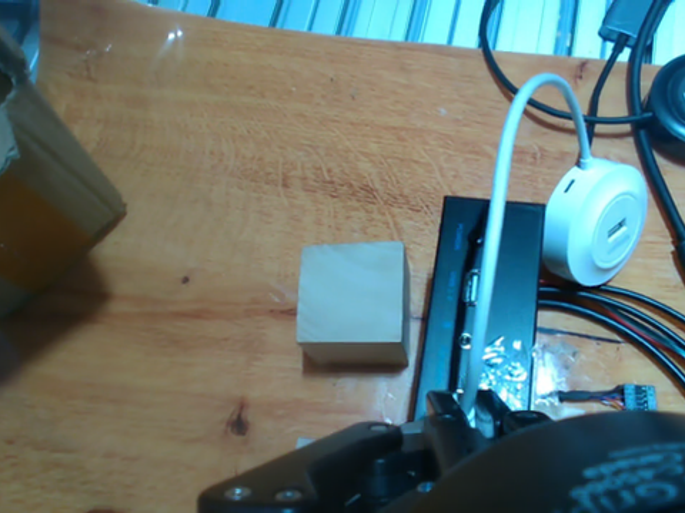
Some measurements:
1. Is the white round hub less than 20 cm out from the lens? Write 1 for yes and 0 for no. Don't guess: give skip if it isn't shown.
0
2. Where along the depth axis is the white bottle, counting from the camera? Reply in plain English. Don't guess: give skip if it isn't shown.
skip
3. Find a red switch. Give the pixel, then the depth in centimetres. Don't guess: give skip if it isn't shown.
skip
